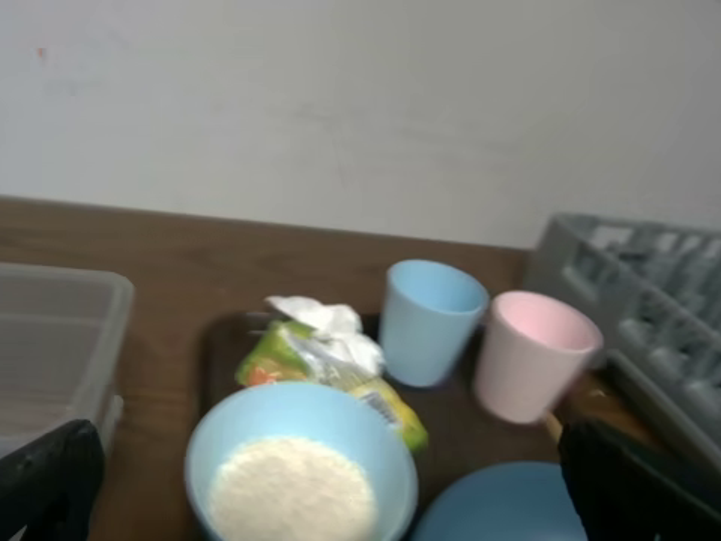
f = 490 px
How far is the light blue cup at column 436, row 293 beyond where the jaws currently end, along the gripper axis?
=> 28.1 centimetres.
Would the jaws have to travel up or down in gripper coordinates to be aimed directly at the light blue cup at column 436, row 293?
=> Down.
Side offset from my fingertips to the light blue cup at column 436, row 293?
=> 8.4 centimetres right.
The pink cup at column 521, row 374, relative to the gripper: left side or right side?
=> Right.
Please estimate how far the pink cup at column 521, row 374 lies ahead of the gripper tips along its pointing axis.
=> 20.9 centimetres.
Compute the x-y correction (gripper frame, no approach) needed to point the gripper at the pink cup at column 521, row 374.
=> 13.4 centimetres right and 14.7 centimetres down.
